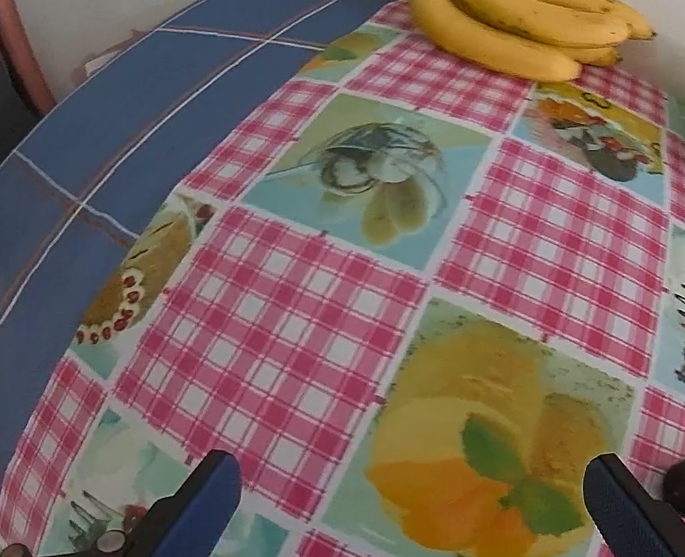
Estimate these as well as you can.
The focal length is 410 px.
1. Distance from camera: which is greater, pixel [609, 430] or pixel [473, 206]?
Pixel [473, 206]
2. camera to pixel [99, 388] distance pls
About 185 mm
3. Can you tell how far pixel [69, 337] is from the camera?
About 203 mm
4. How much further from the camera does pixel [402, 81] appear to be than pixel [298, 354]?
About 98 mm
